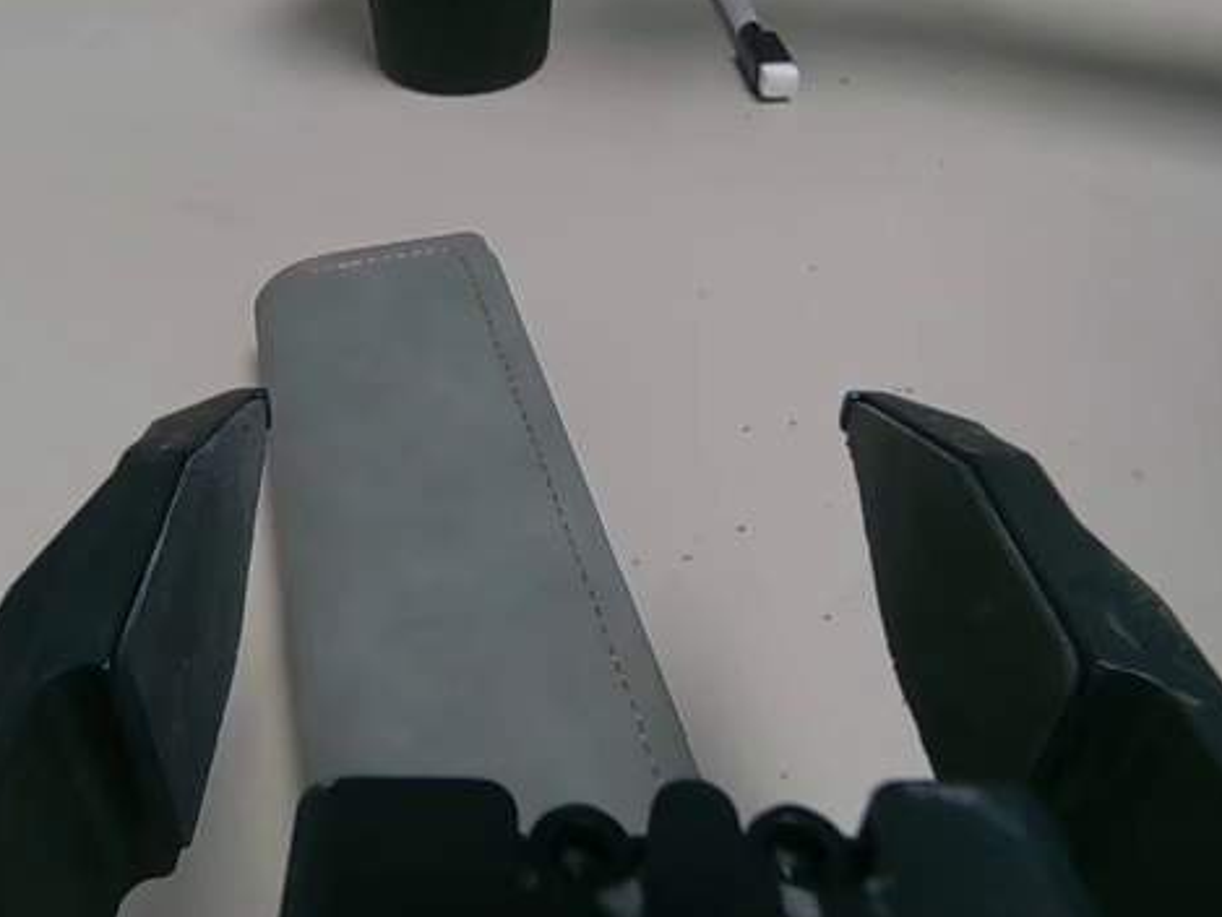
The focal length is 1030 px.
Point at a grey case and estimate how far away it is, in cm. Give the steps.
Position in the image: (465, 623)
Edges: (281, 563), (599, 526)
Size in the image = √((599 - 281)² + (563 - 526)²) = 320 px
Real size ≈ 5.6 cm
Depth = focal length × real size / size in the image = 1030 × 5.6 / 320 = 18.0 cm
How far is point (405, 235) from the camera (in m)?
0.28
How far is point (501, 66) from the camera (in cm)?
33.7
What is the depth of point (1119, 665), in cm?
7.5
